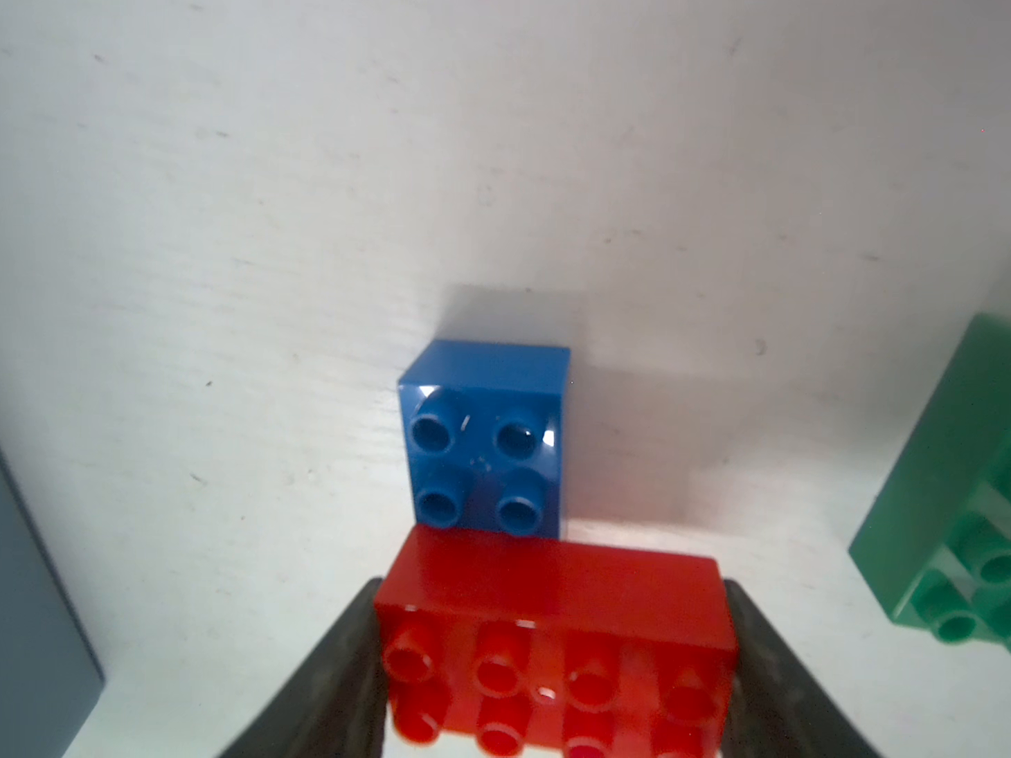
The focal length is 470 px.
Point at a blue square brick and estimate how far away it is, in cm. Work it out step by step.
Location: (487, 444)
Edge pixels: (404, 434), (561, 442)
Size in the image = √((561 − 404)² + (442 − 434)²) = 157 px
Physical size ≈ 2.9 cm
Distance from the camera = focal length × physical size / size in the image = 470 × 2.9 / 157 = 8.7 cm
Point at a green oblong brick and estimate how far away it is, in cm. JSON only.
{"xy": [1001, 503], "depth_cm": 9.1}
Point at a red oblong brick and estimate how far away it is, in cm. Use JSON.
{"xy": [557, 661], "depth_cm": 7.9}
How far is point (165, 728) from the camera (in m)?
0.171
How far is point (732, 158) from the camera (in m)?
0.086
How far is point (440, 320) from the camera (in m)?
0.102
